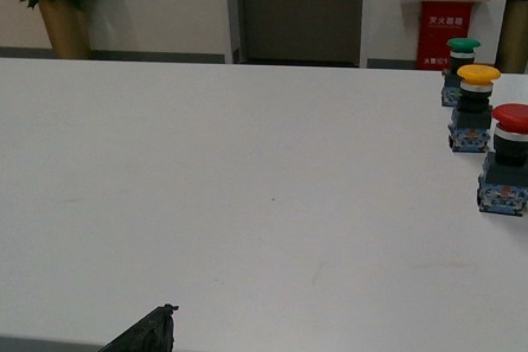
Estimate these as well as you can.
gap fingertips the red-capped switch located at (512, 160): 26.9 centimeters
gripper lateral delta to the yellow button located at (475, 107): right: 13.1 centimeters
gripper advance needed to reach the yellow button located at (475, 107): 35.3 centimeters
